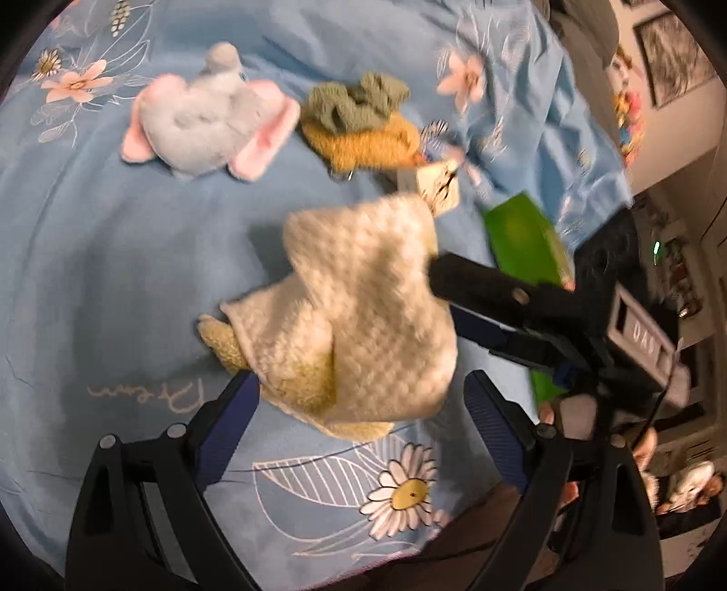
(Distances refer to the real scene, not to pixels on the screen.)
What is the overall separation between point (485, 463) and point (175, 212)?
1.023 ft

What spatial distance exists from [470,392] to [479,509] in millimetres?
172

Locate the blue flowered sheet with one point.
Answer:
(114, 272)

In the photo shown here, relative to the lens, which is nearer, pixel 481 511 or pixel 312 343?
pixel 312 343

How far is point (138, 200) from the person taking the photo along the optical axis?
126 mm

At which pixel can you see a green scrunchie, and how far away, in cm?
(358, 103), 19.8 cm

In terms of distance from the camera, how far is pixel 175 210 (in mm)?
140

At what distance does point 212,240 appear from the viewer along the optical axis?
0.150 meters

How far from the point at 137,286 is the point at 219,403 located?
0.091 metres

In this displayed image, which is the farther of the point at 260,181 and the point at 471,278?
the point at 260,181

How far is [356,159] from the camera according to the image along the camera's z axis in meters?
0.223

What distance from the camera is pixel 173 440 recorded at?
0.200ft

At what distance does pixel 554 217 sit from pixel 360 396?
79.6 centimetres

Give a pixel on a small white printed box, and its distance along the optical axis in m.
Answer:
(436, 186), 0.237 m

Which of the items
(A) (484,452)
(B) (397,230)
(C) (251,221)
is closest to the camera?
(B) (397,230)

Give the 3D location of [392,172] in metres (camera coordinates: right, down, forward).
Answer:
(0.027, -0.119, 0.246)

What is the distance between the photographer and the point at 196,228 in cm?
14.5

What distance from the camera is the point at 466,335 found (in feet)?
0.611

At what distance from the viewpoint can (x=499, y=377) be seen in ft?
0.805

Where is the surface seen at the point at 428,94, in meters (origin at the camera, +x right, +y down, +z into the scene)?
(0.090, -0.283, 0.307)
